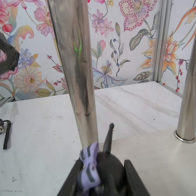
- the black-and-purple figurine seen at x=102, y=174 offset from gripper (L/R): 0.1 centimeters right.
